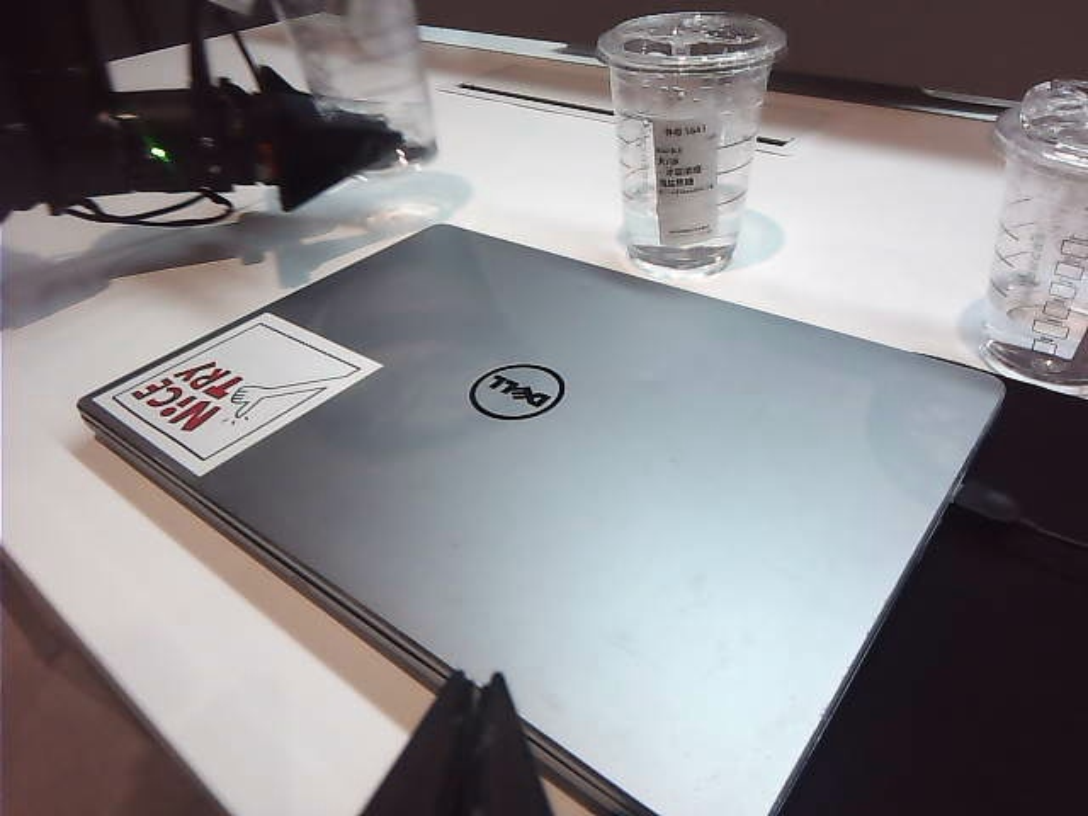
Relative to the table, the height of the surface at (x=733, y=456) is 2.1cm.
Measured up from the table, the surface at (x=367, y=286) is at 2.2cm.
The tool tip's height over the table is 11.8cm.
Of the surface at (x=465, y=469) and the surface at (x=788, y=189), the surface at (x=465, y=469) is higher.
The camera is 20.4cm above the table.
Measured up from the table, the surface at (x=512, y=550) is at 2.0cm.
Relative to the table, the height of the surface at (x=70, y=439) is 0.0cm.
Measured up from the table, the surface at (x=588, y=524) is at 2.0cm.
